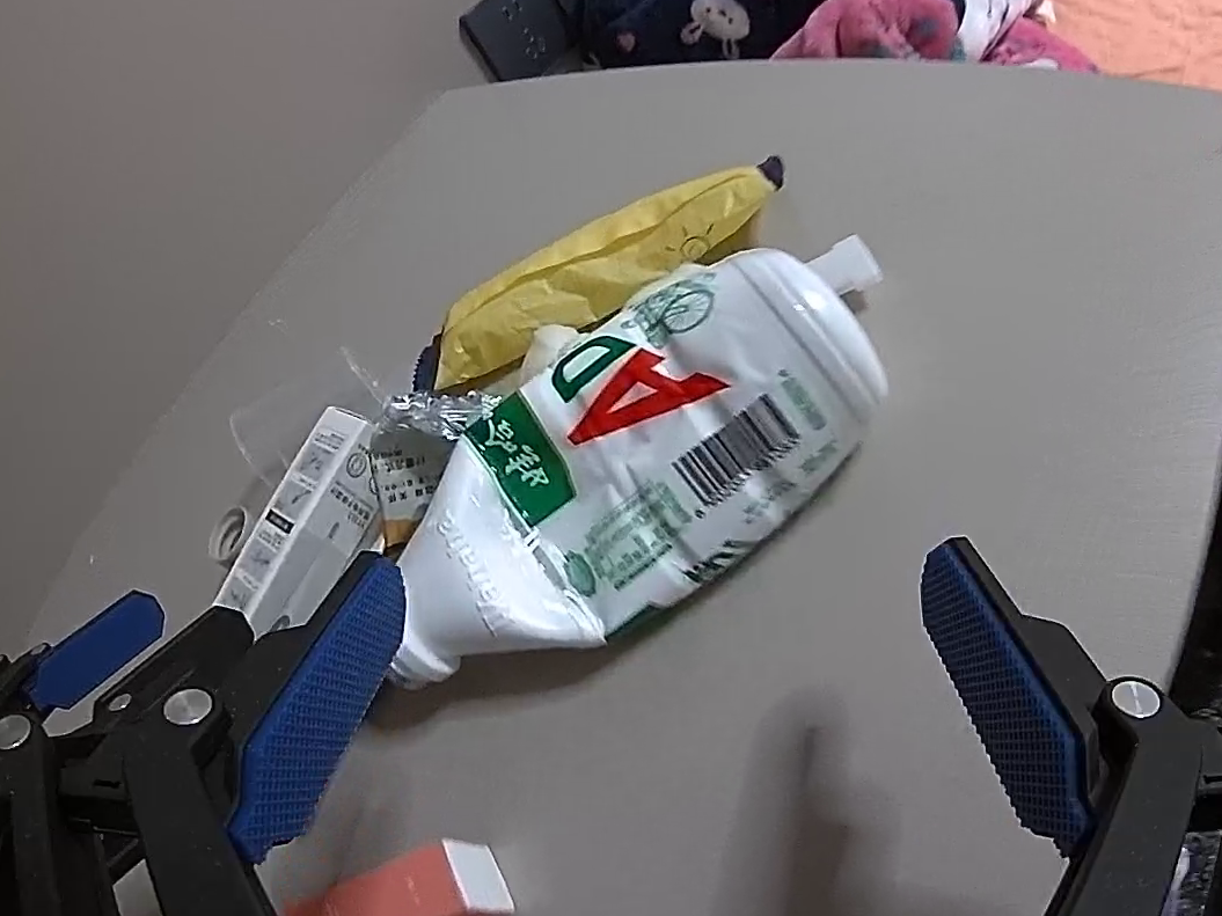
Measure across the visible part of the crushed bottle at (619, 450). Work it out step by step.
Actual size ≈ 6.4 cm
Opposite edges: (557, 359), (710, 582)
Size in pixels = √((710 - 557)² + (582 - 359)²) = 270 px
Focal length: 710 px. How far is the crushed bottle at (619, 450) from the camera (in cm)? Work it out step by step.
Distance from the camera = focal length × actual size / size in pixels = 710 × 6.4 / 270 = 16.8 cm
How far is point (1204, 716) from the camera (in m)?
0.291
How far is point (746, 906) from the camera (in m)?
0.119
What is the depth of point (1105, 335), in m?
0.166
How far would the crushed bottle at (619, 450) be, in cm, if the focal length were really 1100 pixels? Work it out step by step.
Distance from the camera = focal length × actual size / size in pixels = 1100 × 6.4 / 270 = 26.1 cm
